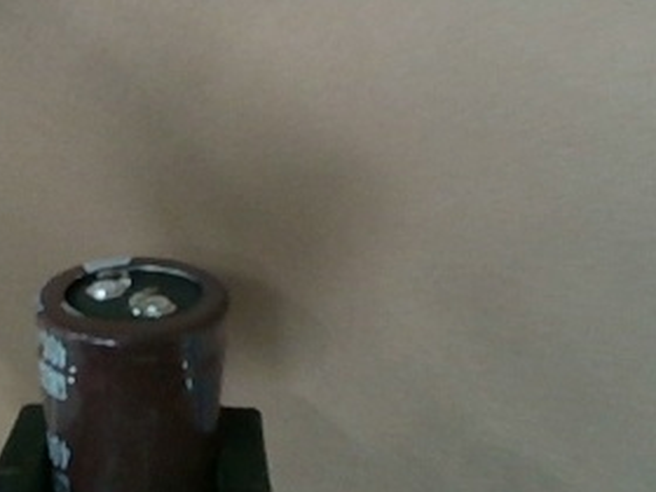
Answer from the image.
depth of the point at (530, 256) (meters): 0.166
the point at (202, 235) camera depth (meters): 0.171
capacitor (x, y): (132, 455)
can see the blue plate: No
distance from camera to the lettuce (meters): No lettuce visible
